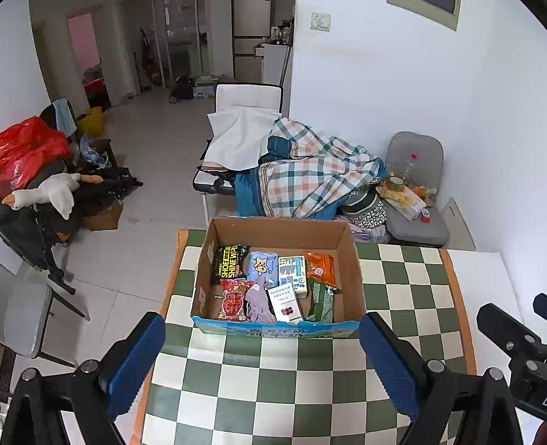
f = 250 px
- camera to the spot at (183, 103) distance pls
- 3180 millimetres
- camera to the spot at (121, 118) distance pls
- 2987 millimetres
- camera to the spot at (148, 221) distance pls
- 1651 millimetres
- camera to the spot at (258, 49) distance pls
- 2017 millimetres
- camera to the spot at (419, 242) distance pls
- 1142 millimetres
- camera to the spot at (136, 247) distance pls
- 1493 millimetres
